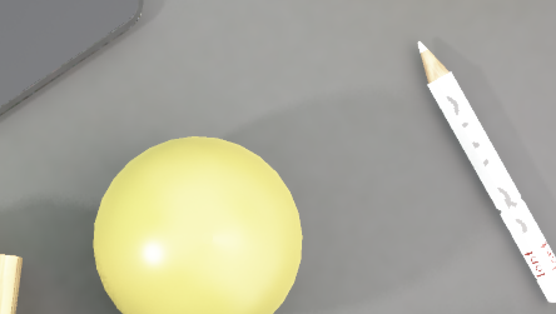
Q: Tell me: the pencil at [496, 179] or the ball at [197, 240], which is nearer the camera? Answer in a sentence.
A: Between the ball at [197, 240] and the pencil at [496, 179], the nearer to the camera turns out to be the ball.
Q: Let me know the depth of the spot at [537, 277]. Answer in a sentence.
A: The camera sees the spot at [537, 277] at a depth of 49.6 cm.
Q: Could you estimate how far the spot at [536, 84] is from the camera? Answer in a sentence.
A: The estimated depth of the spot at [536, 84] from the camera is 50.8 cm.
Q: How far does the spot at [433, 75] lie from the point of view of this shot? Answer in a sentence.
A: Looking through the camera, the spot at [433, 75] is about 49.5 cm away.
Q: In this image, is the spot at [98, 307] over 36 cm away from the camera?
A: Yep
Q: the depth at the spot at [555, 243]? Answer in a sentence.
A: In camera coordinates, the spot at [555, 243] has a depth of 50.4 cm.
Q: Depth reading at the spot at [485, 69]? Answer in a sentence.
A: The range from the camera to the spot at [485, 69] is 50.6 cm.
